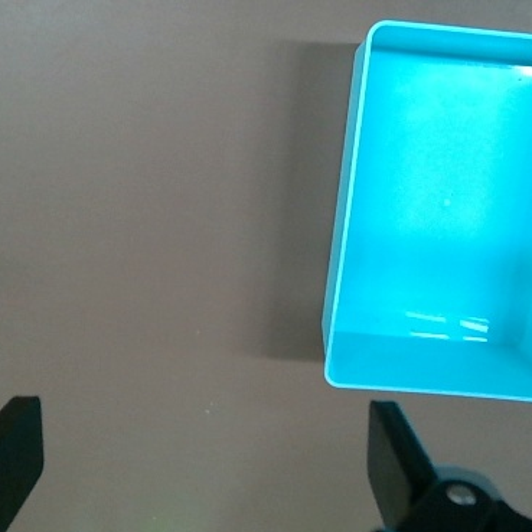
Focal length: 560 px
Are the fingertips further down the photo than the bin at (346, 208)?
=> Yes.
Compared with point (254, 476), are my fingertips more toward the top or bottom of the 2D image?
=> Top.
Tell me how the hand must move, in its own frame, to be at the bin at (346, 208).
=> 9.9 cm right, then 2.4 cm up, then 31.7 cm forward.
